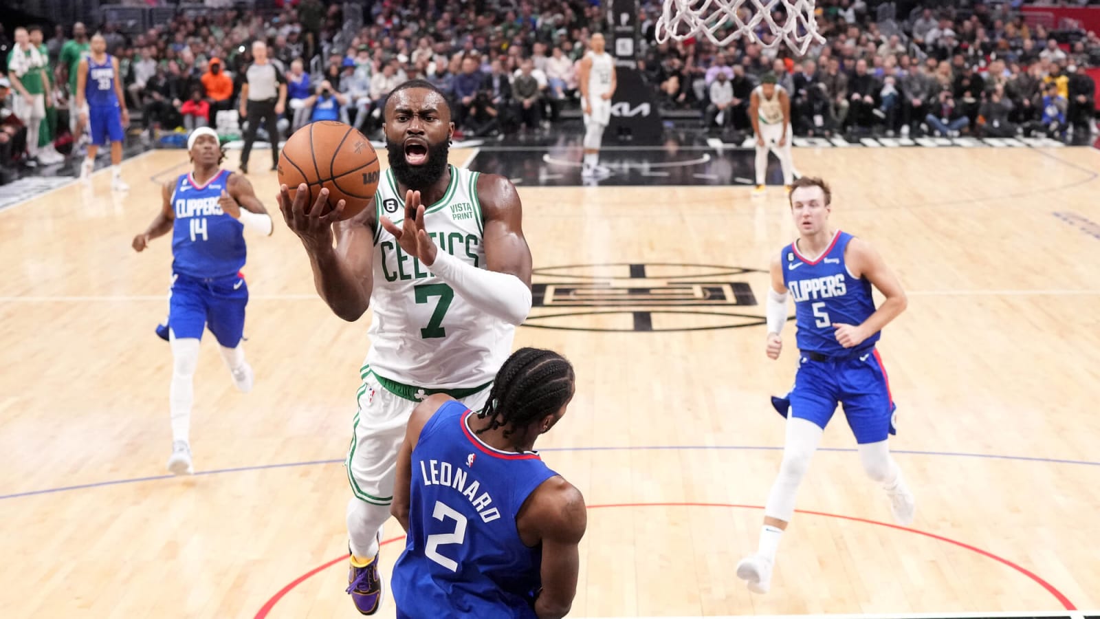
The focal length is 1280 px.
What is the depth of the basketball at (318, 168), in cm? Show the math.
Endpoints: (277, 169), (379, 169)
True size ~ 28.6 cm
Apparent size = 379 - 277 = 102 px
Distance = focal length * true size / apparent size = 1280 * 28.6 / 102 = 358.9 cm
